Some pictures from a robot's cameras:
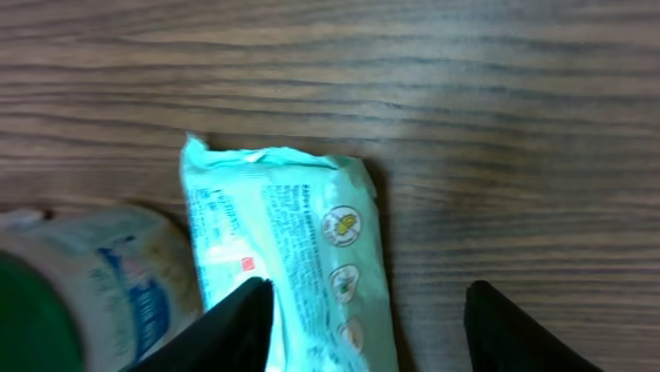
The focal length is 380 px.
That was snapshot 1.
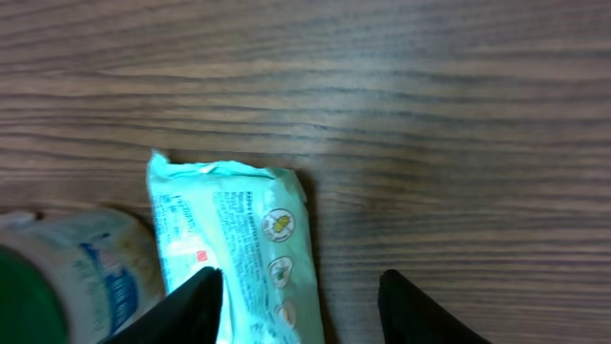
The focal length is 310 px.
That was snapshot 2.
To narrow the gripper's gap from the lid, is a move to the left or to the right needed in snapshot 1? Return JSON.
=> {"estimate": "left"}
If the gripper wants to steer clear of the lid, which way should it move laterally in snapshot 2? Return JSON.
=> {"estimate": "right"}
